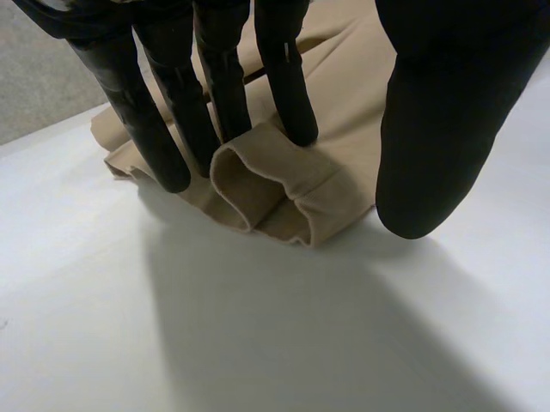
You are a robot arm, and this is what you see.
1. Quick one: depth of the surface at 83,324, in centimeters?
22.4 cm
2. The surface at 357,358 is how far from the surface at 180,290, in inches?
4.9 in
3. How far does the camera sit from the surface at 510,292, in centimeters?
20.5 cm
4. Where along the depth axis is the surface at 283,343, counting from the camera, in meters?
0.199 m
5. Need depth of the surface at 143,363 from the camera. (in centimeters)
20.0 cm
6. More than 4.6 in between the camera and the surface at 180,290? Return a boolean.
True
